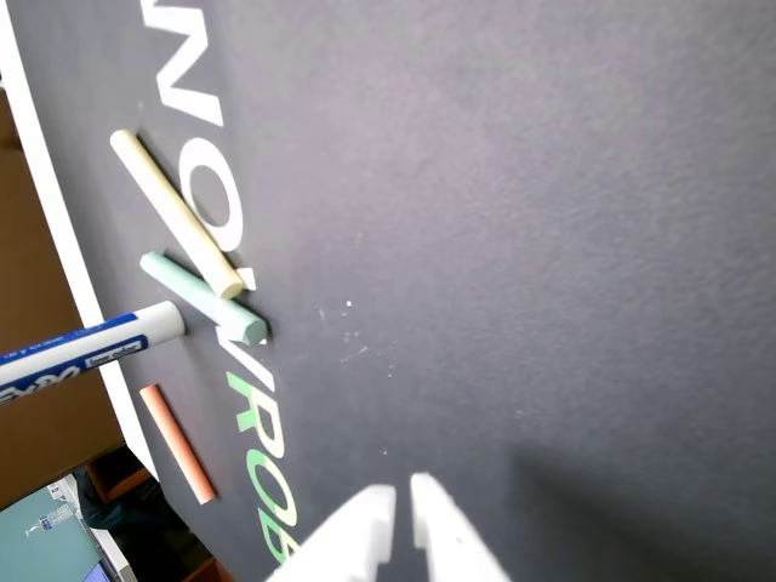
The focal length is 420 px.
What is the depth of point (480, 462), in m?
0.103
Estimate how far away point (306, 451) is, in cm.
16.3
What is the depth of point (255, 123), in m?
0.118
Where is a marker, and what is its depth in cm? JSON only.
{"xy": [30, 369], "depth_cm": 16.1}
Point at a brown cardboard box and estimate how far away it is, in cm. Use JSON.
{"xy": [55, 429], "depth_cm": 46.5}
